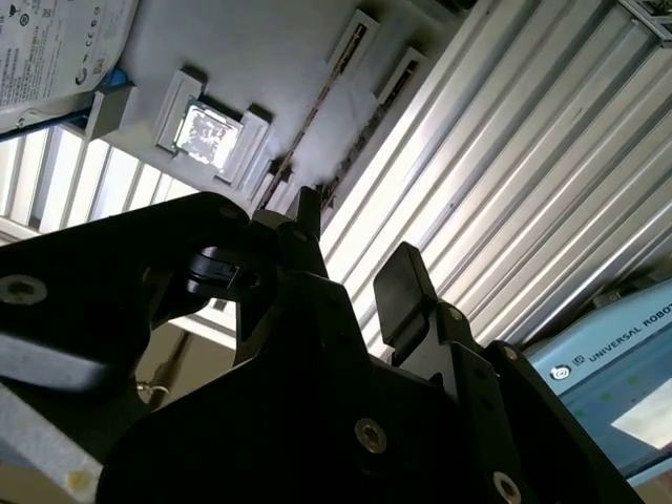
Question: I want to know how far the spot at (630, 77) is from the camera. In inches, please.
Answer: 10.5 in

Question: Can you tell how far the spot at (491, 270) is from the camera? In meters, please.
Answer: 0.342 m

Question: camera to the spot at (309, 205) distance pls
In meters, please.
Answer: 0.136 m

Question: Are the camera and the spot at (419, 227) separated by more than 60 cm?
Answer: nope

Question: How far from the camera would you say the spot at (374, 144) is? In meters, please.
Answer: 0.286 m

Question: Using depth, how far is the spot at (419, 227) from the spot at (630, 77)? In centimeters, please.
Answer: 16.8 cm

